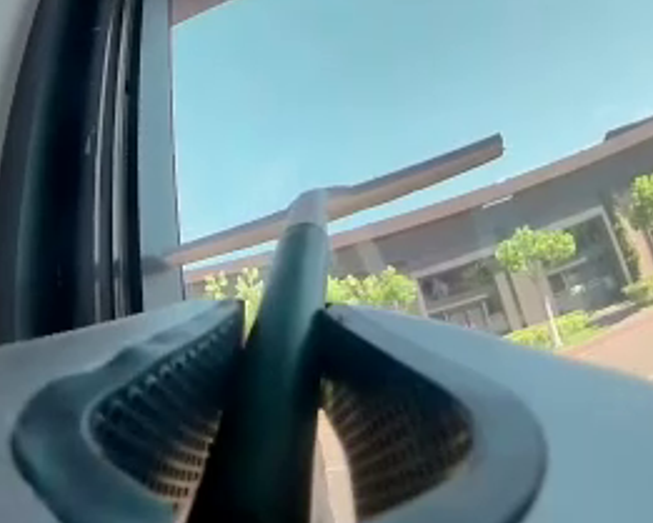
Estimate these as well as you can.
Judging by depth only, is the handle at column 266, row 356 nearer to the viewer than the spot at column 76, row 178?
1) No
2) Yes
2)

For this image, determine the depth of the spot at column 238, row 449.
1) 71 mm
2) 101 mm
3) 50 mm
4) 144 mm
2)

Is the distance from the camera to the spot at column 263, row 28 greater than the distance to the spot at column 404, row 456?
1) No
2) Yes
2)

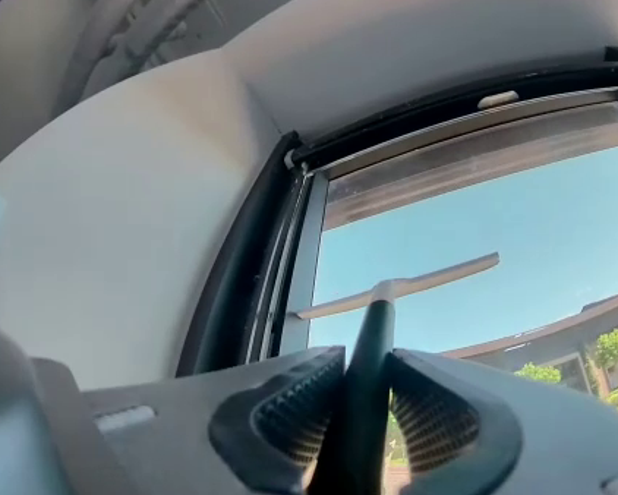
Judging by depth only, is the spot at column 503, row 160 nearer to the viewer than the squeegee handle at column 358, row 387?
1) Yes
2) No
2)

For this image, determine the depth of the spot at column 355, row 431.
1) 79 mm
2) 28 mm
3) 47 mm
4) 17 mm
1)

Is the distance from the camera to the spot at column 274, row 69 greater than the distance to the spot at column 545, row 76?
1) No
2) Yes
2)

